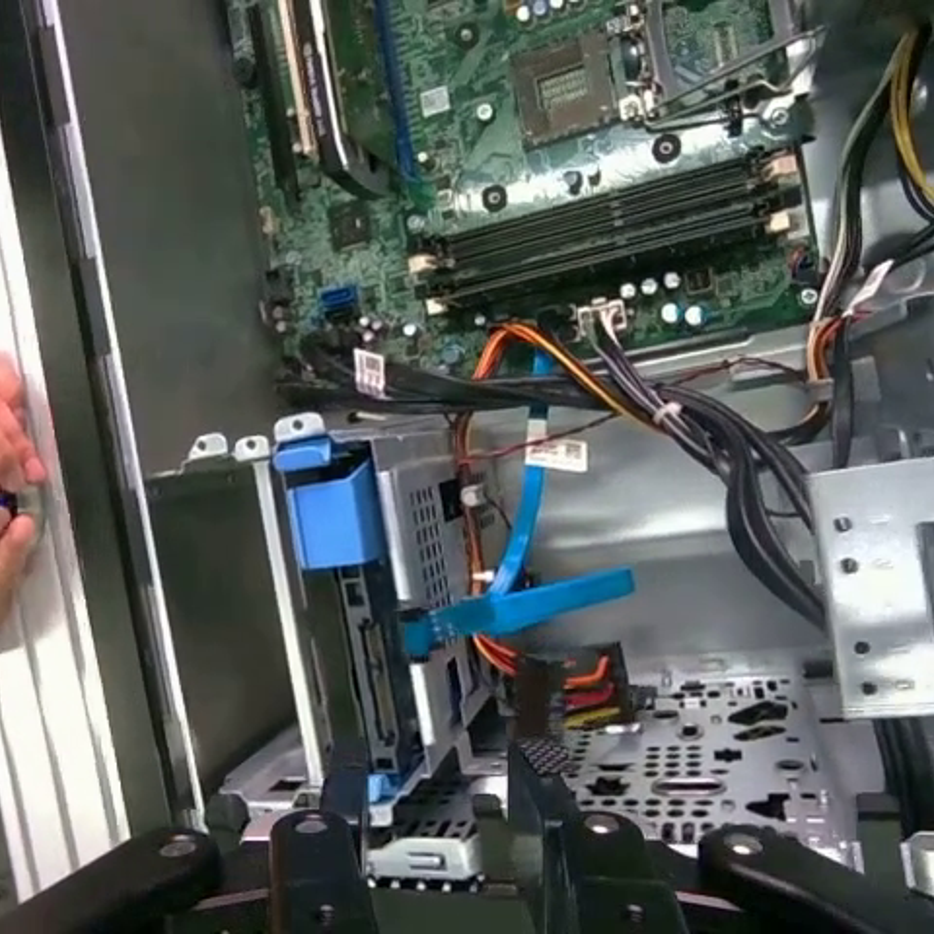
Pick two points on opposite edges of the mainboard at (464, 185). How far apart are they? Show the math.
Real size ≈ 25.1 cm
Opposite edges: (257, 185), (802, 185)
Apparent size = 802 - 257 = 545 px
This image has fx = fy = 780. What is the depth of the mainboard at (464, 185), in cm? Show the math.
Distance from the camera = focal length × real size / apparent size = 780 × 25.1 / 545 = 35.9 cm
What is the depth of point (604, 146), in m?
0.332
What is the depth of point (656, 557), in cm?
35.6
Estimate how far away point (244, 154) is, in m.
0.393
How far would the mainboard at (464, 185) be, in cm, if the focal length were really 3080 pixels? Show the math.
Distance from the camera = focal length × real size / apparent size = 3080 × 25.1 / 545 = 141.8 cm
